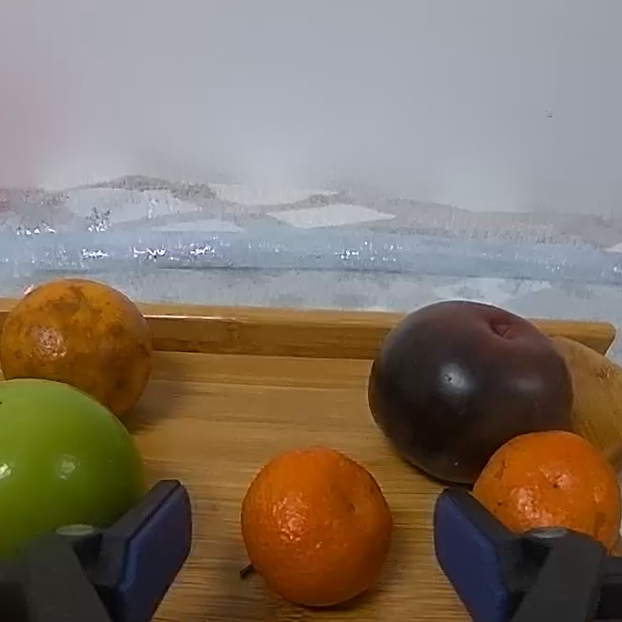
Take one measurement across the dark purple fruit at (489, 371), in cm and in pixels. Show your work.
True size ≈ 6.1 cm
Endpoints: (381, 431), (551, 338)
Size in pixels = √((551 − 381)² + (431 − 338)²) = 194 px
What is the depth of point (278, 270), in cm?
38.9
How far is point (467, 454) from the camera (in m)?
0.199
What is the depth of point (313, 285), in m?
0.371
